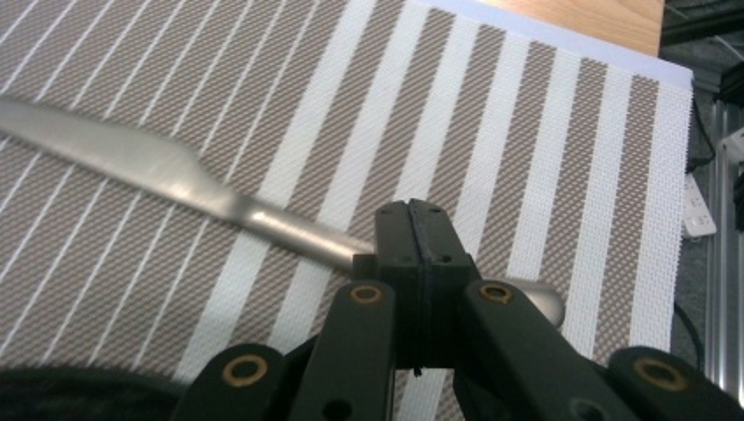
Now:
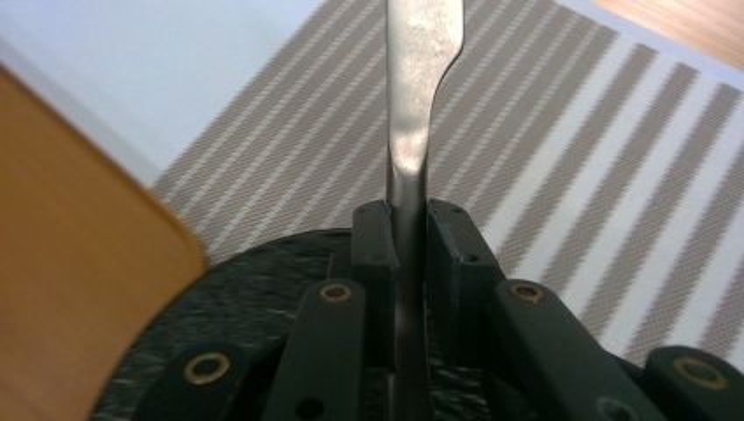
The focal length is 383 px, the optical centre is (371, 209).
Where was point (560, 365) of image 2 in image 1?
on the gripper
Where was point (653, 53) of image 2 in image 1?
[400, 2]
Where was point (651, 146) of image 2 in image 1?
[419, 116]
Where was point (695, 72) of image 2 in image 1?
[451, 15]
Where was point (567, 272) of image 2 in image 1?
hidden
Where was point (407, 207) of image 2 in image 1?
moved
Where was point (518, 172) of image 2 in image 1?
[251, 195]
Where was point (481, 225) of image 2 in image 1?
[208, 289]
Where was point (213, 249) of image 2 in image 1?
out of view
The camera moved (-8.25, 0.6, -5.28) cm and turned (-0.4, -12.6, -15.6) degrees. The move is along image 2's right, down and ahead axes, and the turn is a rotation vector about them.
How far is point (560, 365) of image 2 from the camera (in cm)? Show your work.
In image 1: it moves with the camera, so can't triangulate
Estimated depth ~ 5.2 cm
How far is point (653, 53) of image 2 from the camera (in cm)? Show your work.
In image 1: (400, 2)
Lens distortion: small
Corrected for the turn = (400, 2) rotated by (0.4, 12.6, 15.6) degrees = (547, 14)
Shift in x = 547 - 653 = -106 px
Pixels from centre = 547 - 371 = 176 px
Depth = (focal length * move right - pixels from centre * move ahead) / shift = (383 * (-8.25) - 176 * (-5.28)) / (-106) = (-3159.75 - (-929.28)) / (-106) = -2230.47 / (-106) = 21.0 cm
